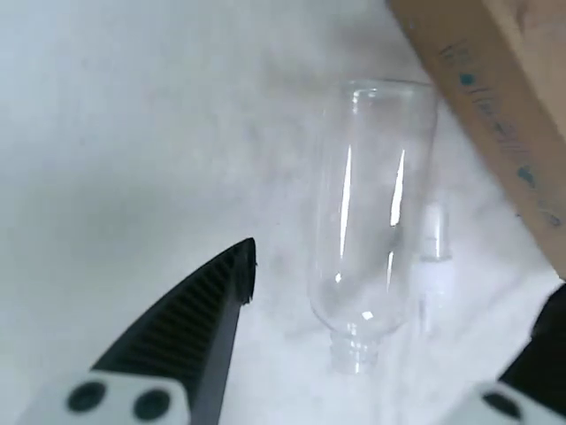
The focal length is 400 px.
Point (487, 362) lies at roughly 18.7cm from the camera.
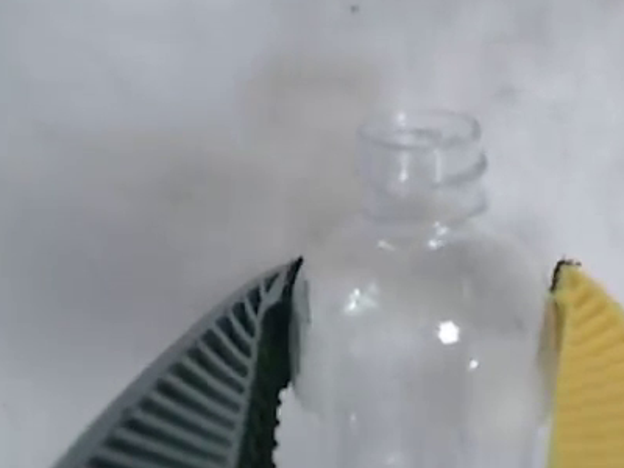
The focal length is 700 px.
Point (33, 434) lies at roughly 16.5cm from the camera.
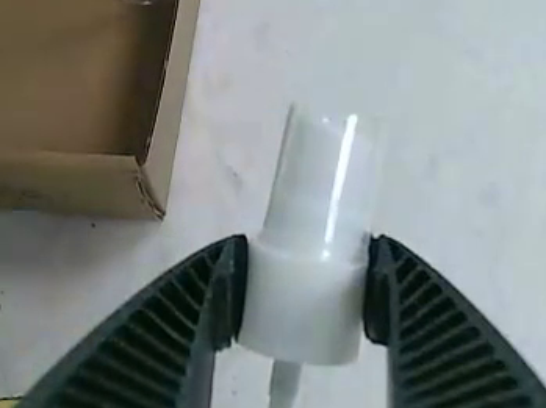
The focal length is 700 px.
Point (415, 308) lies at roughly 11.1cm from the camera.
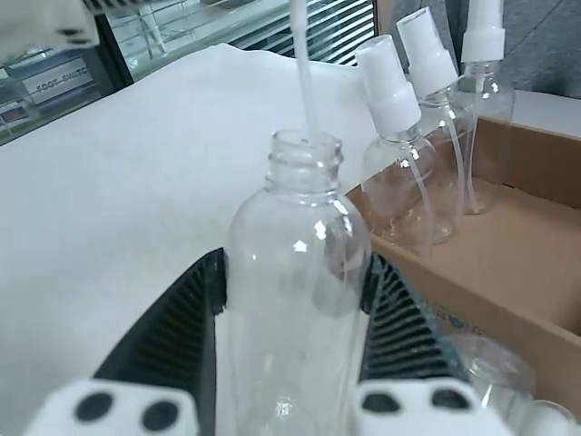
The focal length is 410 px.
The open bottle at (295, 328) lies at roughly 13.1cm from the camera.
